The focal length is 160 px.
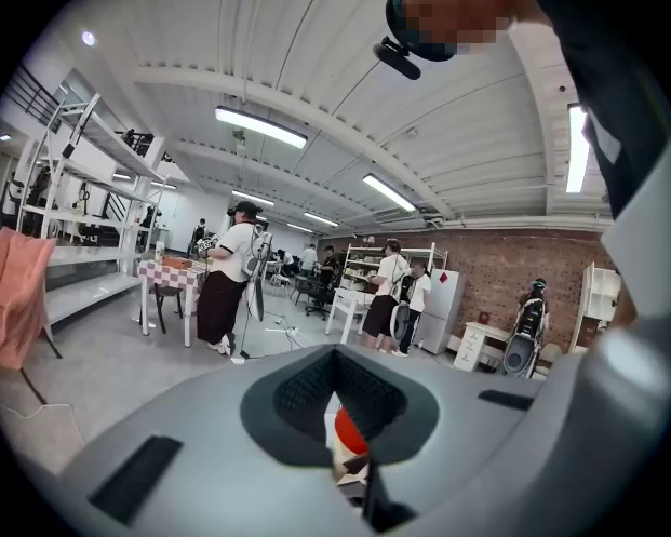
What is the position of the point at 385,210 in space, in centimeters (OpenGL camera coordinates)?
(116.3, 136.1, -357.5)

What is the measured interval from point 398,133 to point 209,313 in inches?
104.09

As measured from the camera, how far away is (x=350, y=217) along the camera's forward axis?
14.587ft

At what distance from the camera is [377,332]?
5.998 ft

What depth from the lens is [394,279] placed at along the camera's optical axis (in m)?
1.866

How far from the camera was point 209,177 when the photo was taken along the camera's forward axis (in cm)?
334.2

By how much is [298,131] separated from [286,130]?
19.06 inches

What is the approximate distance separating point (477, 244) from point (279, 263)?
481.9 centimetres

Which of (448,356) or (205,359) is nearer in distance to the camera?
(205,359)

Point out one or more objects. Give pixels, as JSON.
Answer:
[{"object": "red container", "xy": [349, 431]}]

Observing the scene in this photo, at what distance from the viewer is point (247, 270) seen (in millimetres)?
1220

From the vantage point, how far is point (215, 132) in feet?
5.622

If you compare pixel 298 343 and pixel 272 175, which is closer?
pixel 298 343

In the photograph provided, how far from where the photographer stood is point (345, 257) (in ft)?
16.298

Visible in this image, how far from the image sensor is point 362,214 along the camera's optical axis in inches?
159.32

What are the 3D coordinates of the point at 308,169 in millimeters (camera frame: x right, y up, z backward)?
(-494, 1843, -2693)

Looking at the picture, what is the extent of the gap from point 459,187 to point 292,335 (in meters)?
3.369
